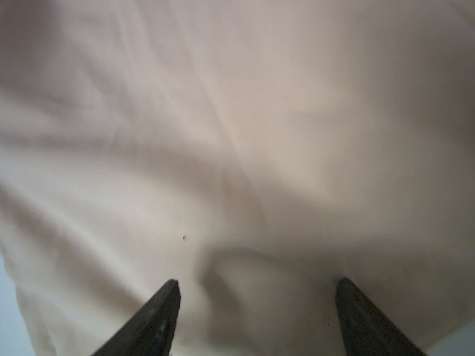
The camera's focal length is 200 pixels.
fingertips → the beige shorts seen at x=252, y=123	3 in.
